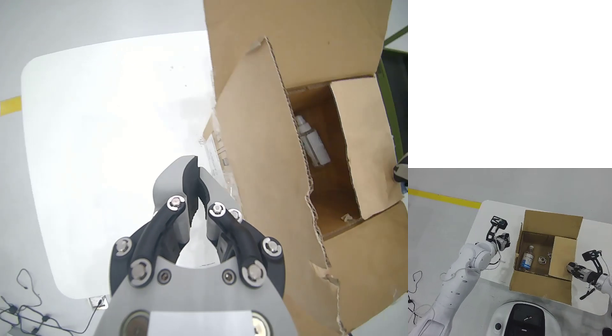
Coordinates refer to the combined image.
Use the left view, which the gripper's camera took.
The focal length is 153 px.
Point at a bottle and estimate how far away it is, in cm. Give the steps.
Location: (310, 140)
Opposite edges: (298, 115), (323, 164)
Size in the image = √((323 - 298)² + (164 - 115)²) = 55 px
Real size ≈ 13.4 cm
Depth = focal length × real size / size in the image = 153 × 13.4 / 55 = 37.3 cm
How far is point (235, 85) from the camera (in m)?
0.14
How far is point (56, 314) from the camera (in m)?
0.41
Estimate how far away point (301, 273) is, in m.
0.12
